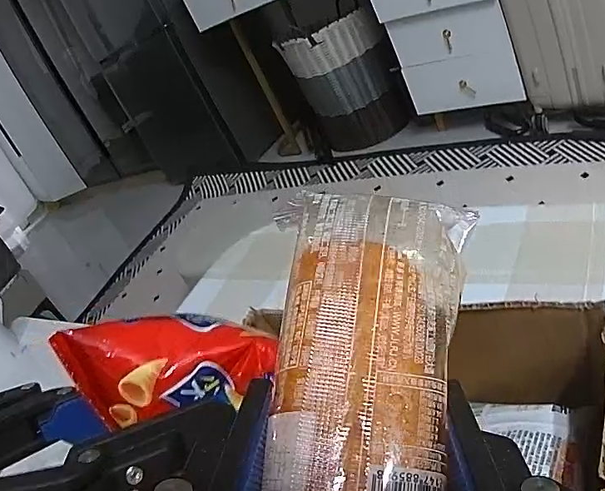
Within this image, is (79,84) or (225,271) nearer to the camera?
(225,271)

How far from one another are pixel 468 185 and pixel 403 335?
1437mm

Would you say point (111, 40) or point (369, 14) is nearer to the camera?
point (369, 14)

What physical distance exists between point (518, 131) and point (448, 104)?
271mm

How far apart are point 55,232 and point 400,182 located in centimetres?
257.8

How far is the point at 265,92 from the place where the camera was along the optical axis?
237.2 cm

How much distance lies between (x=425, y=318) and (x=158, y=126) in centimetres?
264.4

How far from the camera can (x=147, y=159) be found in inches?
114.35

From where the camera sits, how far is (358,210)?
0.473 feet

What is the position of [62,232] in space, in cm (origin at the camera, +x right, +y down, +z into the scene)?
(-160.2, -9.8, 314.3)

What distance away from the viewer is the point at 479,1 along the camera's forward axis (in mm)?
1366

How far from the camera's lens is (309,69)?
1.860 m

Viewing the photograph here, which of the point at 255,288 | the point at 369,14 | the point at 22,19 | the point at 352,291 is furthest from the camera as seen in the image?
the point at 22,19

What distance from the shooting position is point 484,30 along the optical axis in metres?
1.433

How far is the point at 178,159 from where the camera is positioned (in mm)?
2664

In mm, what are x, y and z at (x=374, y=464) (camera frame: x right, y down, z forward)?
(14, 45, 98)

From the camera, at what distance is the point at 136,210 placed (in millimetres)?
2772

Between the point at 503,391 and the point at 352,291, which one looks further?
the point at 503,391

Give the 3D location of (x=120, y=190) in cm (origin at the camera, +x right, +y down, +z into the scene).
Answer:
(-119.4, -36.0, 318.3)

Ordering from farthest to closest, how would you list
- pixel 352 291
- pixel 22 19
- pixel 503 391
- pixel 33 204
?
pixel 33 204, pixel 22 19, pixel 503 391, pixel 352 291

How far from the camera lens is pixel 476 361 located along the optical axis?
0.834ft

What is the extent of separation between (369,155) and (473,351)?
1738mm

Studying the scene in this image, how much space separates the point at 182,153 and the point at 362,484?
266.0 centimetres
